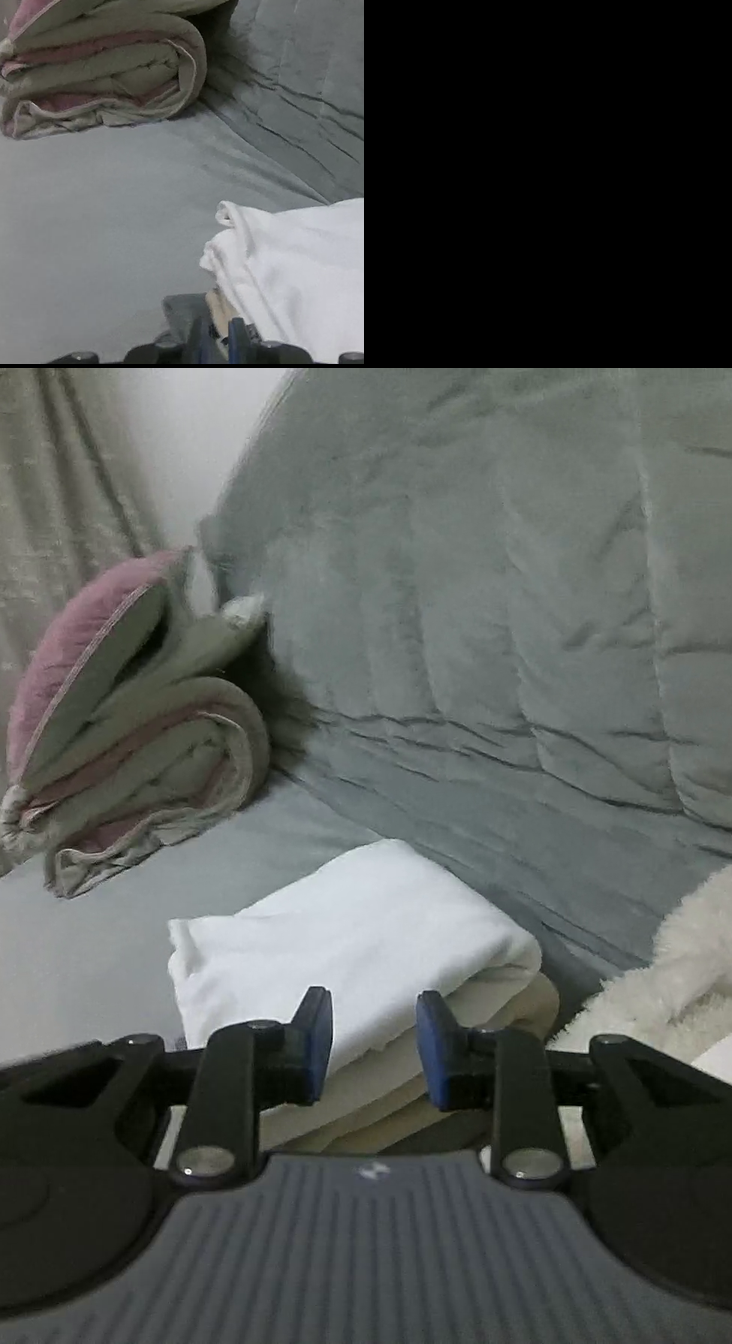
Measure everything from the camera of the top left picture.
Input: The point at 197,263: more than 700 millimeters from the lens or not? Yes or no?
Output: no
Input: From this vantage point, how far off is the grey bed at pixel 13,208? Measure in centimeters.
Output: 56.6 centimeters
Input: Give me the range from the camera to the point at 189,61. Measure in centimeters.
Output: 86.4 centimeters
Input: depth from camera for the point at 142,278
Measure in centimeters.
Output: 41.9 centimeters
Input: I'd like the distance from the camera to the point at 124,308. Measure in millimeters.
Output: 377 millimeters
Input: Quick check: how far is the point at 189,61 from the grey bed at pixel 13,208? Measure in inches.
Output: 20.4 inches
